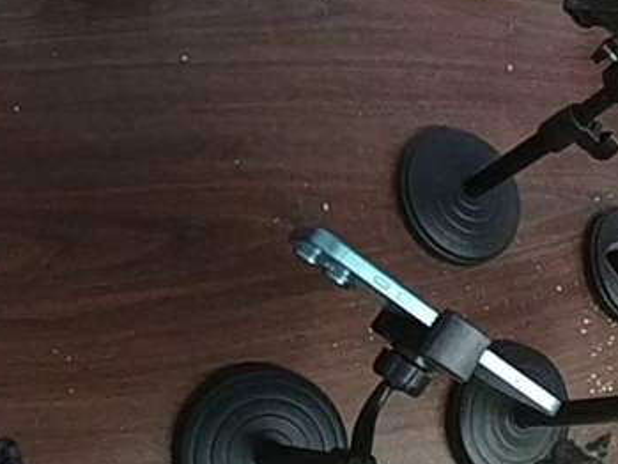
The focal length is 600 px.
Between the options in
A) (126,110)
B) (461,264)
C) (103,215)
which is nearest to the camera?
(103,215)

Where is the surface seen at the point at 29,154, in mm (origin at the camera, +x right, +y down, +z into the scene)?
(-187, -49, 365)

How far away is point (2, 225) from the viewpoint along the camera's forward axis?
0.348 m

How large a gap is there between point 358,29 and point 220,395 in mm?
318

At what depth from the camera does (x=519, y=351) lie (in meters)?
0.434

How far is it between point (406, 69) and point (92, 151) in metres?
0.267

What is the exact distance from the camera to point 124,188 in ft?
1.253

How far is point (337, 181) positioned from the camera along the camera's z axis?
0.437m

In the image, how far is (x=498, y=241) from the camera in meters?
0.451

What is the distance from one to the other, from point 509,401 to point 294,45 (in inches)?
12.62

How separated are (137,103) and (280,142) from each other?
0.108m

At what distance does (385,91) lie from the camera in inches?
18.71

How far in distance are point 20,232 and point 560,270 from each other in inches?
16.73

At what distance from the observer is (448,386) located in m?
0.421

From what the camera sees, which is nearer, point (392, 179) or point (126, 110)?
point (126, 110)

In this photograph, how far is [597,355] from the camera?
47.6cm

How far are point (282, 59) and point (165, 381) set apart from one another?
25.7 cm

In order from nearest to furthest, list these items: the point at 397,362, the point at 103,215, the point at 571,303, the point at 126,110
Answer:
1. the point at 397,362
2. the point at 103,215
3. the point at 126,110
4. the point at 571,303

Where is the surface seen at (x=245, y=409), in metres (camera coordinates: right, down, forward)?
(-0.038, 0.109, 0.353)

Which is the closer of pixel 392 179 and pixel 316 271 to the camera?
pixel 316 271

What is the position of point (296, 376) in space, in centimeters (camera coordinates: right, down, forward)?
(-0.7, 9.2, 37.4)

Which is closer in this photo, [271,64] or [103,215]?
[103,215]

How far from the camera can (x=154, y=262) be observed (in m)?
0.376
